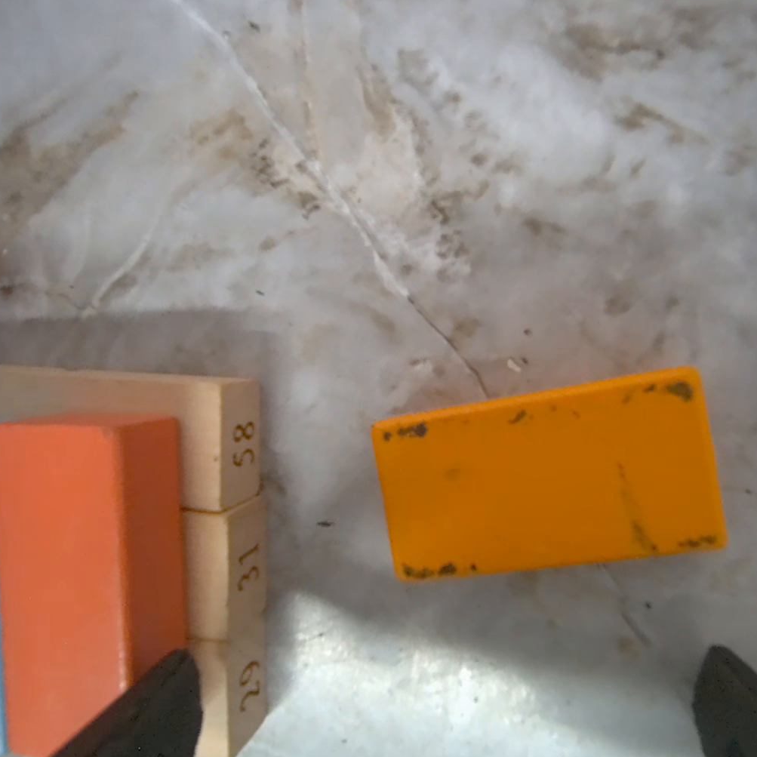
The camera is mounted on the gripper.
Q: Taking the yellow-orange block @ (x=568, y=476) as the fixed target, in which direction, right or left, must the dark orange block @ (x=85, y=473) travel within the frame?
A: right
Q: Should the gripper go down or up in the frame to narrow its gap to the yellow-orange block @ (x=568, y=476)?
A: up
